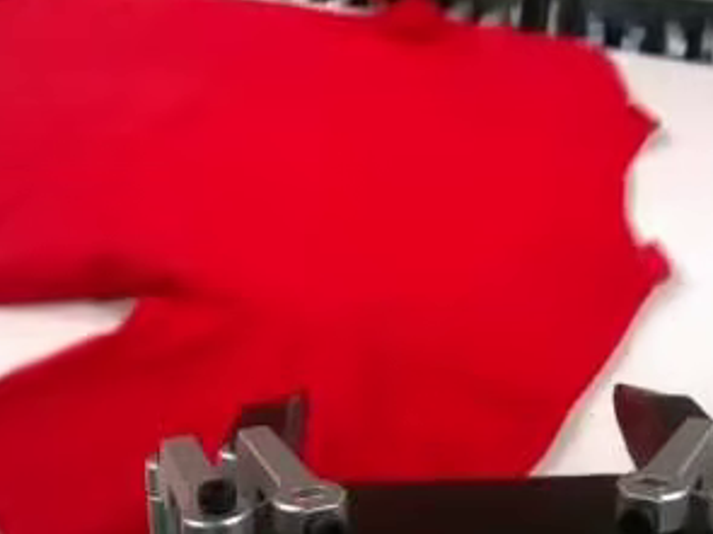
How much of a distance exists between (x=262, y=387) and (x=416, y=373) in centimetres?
5.7

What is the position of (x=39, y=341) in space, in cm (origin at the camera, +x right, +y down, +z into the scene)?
(-11.8, 2.9, 32.5)

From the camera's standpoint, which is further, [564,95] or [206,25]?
[206,25]

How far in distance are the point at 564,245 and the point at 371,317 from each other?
11.3 cm

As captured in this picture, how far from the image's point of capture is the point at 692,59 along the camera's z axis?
137.5cm

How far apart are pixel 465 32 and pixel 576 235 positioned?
32.2 cm

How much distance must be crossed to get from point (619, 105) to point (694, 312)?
238 mm

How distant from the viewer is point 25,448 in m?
0.272

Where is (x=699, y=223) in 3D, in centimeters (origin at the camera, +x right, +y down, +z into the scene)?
(18.4, -2.4, 40.8)

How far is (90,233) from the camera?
386 mm

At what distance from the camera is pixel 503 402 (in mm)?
290

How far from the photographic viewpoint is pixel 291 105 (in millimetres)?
522

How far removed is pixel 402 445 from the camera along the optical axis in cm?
27.2

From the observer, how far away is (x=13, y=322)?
0.336 meters

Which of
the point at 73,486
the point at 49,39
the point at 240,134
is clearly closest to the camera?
the point at 73,486

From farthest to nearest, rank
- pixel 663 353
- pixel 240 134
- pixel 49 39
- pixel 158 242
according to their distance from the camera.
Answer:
pixel 49 39
pixel 240 134
pixel 158 242
pixel 663 353

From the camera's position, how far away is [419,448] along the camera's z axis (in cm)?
27.1

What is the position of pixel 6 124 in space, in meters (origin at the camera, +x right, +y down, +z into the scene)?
(-0.194, -0.080, 0.487)

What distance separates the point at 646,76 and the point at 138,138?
380 millimetres

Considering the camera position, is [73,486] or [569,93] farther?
[569,93]

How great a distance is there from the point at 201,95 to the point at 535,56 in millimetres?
261

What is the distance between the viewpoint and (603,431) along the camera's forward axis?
0.915 feet

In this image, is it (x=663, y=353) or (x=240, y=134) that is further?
(x=240, y=134)
